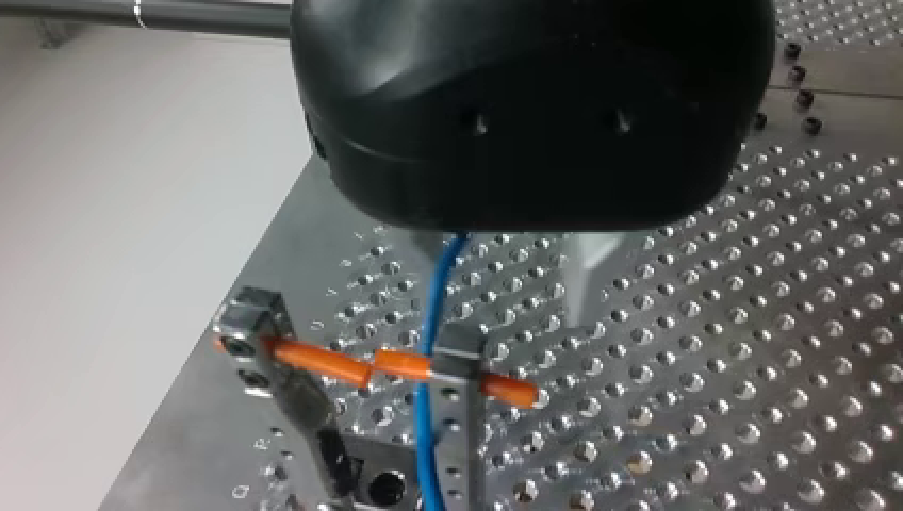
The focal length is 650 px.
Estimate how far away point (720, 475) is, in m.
0.238
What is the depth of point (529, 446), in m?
0.246
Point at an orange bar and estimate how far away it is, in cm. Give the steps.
Pixel: (309, 356)
Edge pixels: (272, 347), (368, 375)
Apparent size = sqrt((368 - 272)**2 + (375 - 347)**2) = 100 px
True size ~ 1.3 cm
Depth = focal length * true size / apparent size = 650 * 1.3 / 100 = 8.4 cm
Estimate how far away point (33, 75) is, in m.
1.838
